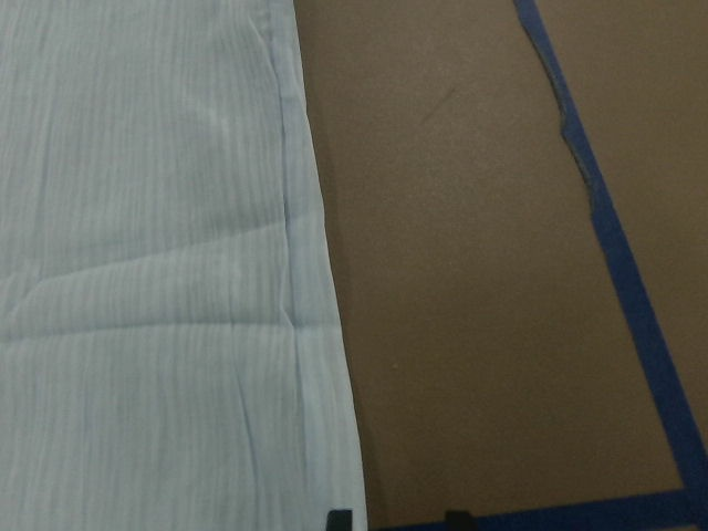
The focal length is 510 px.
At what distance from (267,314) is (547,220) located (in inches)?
4.44

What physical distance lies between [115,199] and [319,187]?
0.302ft

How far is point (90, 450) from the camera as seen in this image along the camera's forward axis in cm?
18.3

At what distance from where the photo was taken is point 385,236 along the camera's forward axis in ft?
0.665

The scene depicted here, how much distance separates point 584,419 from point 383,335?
0.072 meters

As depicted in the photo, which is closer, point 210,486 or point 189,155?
point 210,486

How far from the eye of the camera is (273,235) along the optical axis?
0.207 metres

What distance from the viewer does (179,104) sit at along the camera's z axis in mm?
243

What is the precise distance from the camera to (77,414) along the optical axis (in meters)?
0.189

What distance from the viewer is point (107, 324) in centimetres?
20.1

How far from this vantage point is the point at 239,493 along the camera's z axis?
169mm

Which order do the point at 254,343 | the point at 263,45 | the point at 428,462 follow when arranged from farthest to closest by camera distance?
the point at 263,45
the point at 254,343
the point at 428,462

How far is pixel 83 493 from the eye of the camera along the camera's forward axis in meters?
0.177

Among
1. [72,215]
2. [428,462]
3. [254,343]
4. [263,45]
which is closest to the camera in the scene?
[428,462]

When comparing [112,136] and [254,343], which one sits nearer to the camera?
[254,343]

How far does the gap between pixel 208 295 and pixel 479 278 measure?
10.4 centimetres

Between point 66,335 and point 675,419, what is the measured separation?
22.1 centimetres

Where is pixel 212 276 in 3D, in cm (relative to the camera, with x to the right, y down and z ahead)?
(-5.7, 0.5, 20.3)

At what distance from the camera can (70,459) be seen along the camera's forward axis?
0.182 m

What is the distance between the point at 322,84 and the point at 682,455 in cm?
20.2

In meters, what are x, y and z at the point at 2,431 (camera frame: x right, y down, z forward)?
(-0.131, 0.063, 0.190)

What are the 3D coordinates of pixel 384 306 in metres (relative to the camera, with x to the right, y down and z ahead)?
(0.011, 0.016, 0.190)

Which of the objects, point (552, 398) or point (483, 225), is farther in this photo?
point (483, 225)
